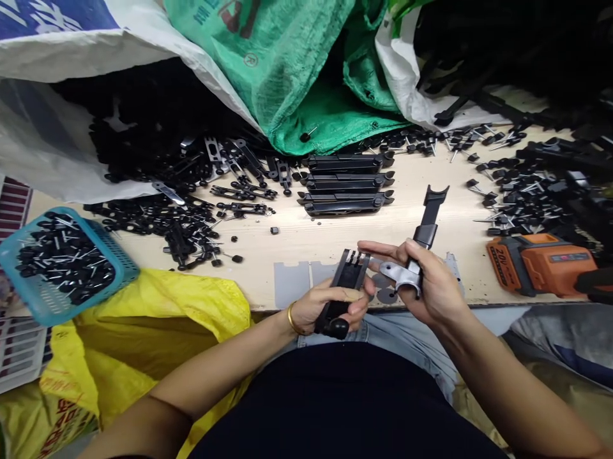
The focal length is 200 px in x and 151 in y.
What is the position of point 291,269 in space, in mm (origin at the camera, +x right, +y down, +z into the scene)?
(-26, 97, 368)

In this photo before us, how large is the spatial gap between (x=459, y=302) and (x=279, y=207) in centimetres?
33.0

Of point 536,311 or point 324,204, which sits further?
point 536,311

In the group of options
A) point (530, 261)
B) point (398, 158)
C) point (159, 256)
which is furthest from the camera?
point (159, 256)

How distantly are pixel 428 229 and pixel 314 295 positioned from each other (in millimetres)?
156

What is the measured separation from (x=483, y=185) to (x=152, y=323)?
0.825 metres

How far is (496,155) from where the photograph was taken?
0.342 meters

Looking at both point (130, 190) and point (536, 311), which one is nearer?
point (130, 190)

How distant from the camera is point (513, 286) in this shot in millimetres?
276

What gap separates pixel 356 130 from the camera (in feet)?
1.203

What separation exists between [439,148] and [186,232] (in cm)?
52.4

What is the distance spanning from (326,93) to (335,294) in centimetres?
52.2

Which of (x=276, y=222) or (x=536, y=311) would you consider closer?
(x=276, y=222)

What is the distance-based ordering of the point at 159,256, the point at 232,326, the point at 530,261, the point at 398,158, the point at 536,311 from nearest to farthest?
1. the point at 530,261
2. the point at 232,326
3. the point at 398,158
4. the point at 159,256
5. the point at 536,311

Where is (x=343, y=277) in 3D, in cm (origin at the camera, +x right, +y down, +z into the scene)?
(4.8, 8.0, 24.9)

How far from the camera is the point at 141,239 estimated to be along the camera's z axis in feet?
1.435

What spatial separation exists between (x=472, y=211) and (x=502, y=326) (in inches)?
10.95

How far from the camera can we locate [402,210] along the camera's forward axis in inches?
14.01

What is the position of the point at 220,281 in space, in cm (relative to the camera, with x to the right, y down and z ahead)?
(-15.5, 12.7, 37.2)

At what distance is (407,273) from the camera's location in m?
0.196

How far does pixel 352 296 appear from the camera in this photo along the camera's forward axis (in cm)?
21.5

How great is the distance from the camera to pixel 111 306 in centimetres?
41.1

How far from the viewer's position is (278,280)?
36.8 cm
